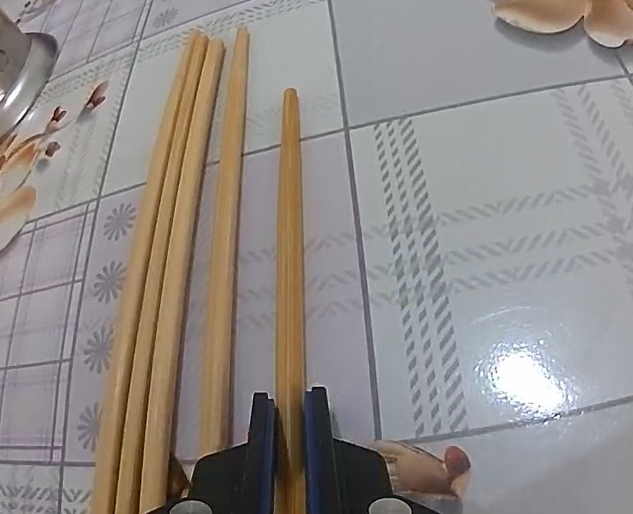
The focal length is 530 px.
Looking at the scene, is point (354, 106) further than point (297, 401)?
Yes

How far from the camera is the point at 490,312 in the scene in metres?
0.13

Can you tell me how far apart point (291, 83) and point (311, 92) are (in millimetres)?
11

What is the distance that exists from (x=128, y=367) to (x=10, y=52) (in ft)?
0.68

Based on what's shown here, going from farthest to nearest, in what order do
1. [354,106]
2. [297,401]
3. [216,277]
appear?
[354,106] > [216,277] > [297,401]

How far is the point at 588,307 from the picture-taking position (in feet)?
0.39

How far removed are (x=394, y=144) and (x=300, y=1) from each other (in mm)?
99

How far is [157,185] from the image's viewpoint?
6.92 inches

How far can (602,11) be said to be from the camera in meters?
0.16

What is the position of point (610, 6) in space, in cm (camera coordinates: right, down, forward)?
(11.1, -9.5, 16.1)

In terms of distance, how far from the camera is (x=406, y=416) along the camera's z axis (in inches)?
4.72

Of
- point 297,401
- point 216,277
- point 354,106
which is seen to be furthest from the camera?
point 354,106

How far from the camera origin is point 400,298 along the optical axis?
135 mm

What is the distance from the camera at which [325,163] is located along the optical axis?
164mm

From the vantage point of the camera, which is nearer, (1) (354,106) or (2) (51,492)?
(2) (51,492)

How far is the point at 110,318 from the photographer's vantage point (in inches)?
6.36

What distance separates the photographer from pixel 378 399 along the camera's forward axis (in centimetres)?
12.4

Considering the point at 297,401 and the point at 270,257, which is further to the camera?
the point at 270,257

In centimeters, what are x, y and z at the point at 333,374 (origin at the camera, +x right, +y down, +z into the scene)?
(0.4, 2.9, 13.0)

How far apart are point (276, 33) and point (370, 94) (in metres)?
0.06

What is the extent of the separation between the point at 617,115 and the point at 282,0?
0.15 m

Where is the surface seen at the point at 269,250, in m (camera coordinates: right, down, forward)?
(-0.014, -0.002, 0.154)

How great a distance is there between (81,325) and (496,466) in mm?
134
